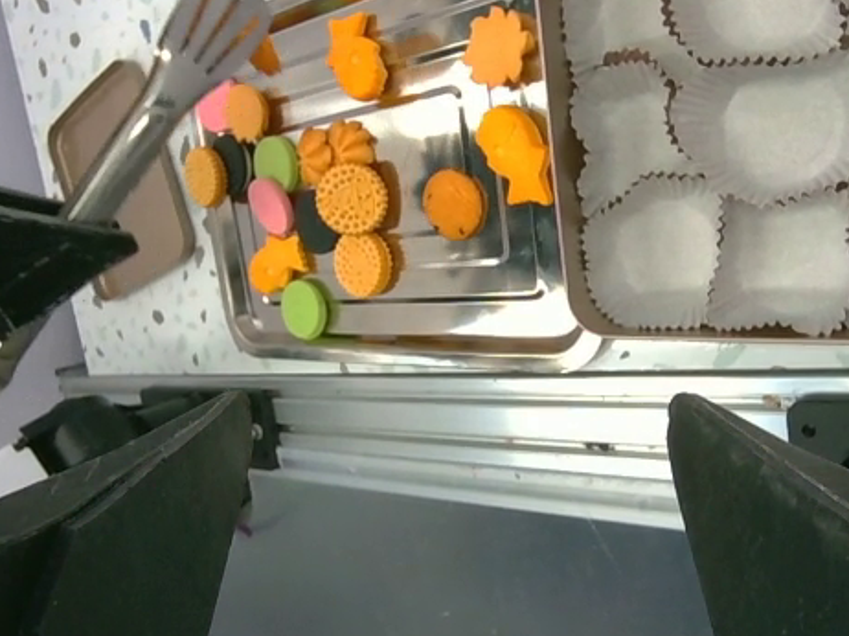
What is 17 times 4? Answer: 17 times 4 is 68.
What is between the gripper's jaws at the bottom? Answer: Nothing is held there.
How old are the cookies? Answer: Can't tell from the photo.
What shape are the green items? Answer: Round, like discs.
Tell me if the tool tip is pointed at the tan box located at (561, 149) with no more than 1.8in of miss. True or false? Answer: False
